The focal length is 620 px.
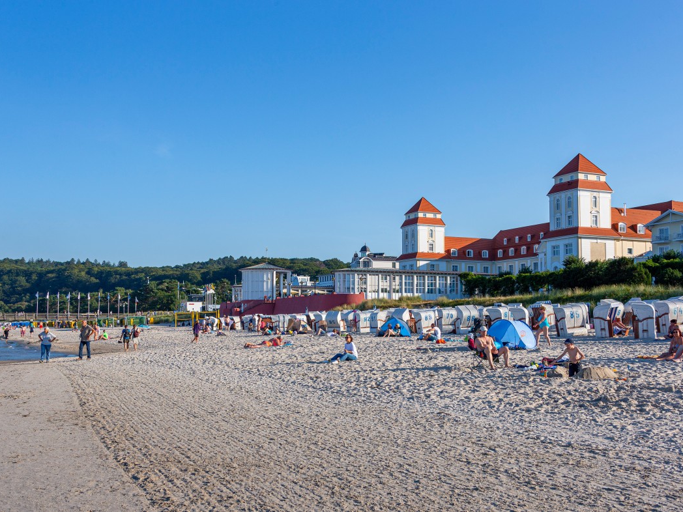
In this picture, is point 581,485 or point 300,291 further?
point 300,291

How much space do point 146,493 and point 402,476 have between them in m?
2.57

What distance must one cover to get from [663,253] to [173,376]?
48.8 meters

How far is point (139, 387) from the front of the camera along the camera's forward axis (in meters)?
14.3

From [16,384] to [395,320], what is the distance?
16.1 meters

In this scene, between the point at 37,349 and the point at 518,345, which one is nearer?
the point at 518,345

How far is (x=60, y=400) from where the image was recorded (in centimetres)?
1270

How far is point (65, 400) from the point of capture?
41.6ft

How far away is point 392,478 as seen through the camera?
639 cm

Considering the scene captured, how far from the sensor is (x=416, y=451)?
24.6ft

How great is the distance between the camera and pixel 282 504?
5.73 metres

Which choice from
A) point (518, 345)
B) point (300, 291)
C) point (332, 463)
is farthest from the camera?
point (300, 291)

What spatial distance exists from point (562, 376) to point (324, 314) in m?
23.2

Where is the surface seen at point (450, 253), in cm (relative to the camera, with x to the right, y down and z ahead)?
(1328, -35, 7573)

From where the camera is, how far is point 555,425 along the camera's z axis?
28.0ft

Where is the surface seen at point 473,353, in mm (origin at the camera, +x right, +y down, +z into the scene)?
(3512, 2594, 16456)

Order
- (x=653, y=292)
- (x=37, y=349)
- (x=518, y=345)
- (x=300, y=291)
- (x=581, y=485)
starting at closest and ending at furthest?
(x=581, y=485)
(x=518, y=345)
(x=653, y=292)
(x=37, y=349)
(x=300, y=291)

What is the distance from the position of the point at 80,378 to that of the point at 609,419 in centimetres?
1332

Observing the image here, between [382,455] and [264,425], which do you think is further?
[264,425]

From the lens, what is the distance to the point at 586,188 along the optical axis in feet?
185

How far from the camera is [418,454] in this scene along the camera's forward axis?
7.36 meters

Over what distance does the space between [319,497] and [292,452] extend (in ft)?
5.95

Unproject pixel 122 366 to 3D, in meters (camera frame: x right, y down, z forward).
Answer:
(-7.06, 3.56, 20.30)
